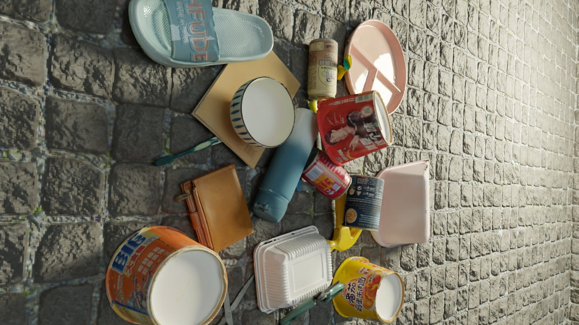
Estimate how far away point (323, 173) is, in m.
0.79
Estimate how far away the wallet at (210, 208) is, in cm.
68.9
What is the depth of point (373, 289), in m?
0.86
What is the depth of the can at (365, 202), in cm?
86.6
